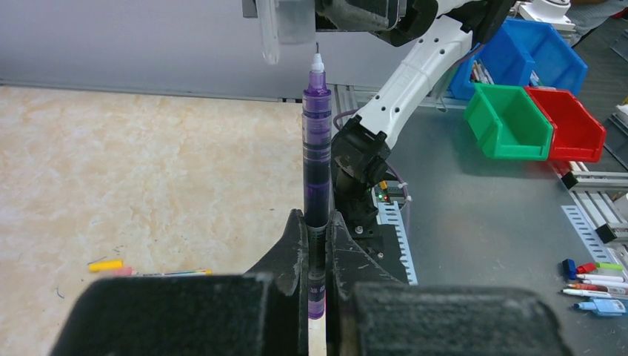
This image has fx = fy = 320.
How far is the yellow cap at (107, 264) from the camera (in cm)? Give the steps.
Real span ≈ 4.3 cm
Opposite edges: (89, 267), (122, 263)
Apparent span = sqrt((122 - 89)^2 + (267 - 263)^2) = 33 px
Distance from the camera = focal length * real span / apparent span = 320 * 4.3 / 33 = 41.7 cm
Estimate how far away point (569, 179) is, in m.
0.658
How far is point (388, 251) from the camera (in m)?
0.513
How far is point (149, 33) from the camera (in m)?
0.642
